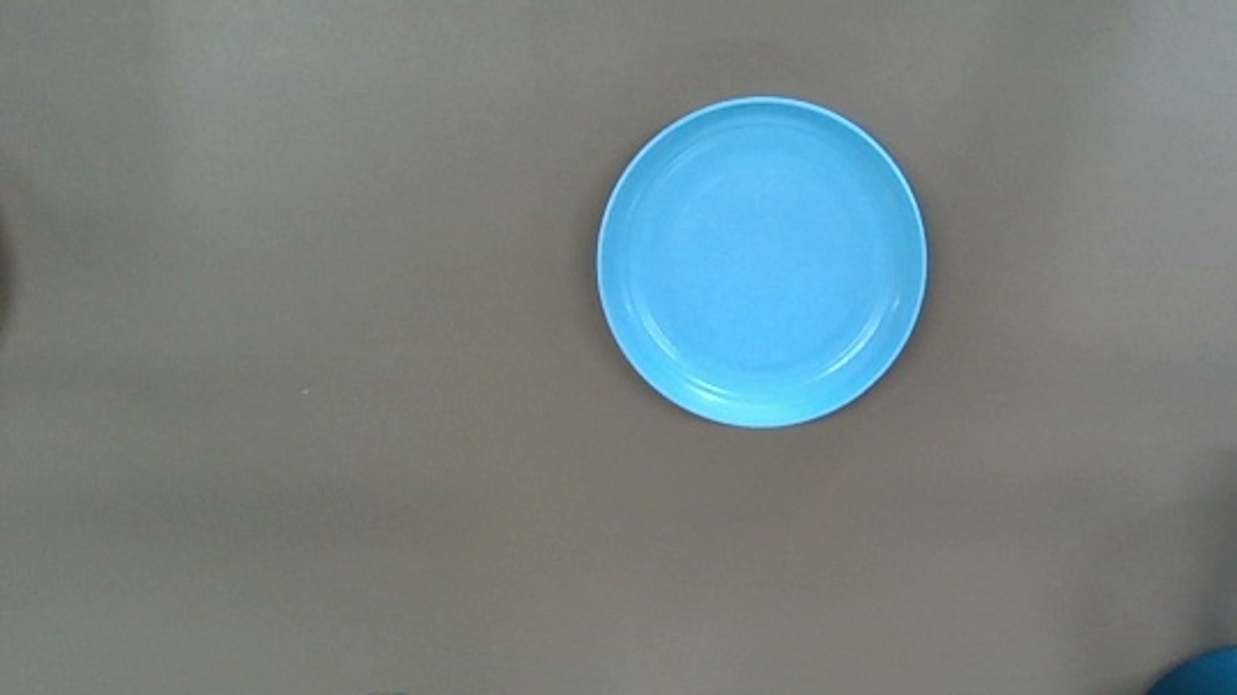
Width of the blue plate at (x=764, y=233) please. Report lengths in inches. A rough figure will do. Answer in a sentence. In reality, the blue plate at (x=764, y=233) is 8 inches wide.
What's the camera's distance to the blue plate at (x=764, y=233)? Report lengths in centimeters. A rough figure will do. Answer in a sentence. The blue plate at (x=764, y=233) is at a depth of 55 centimeters.
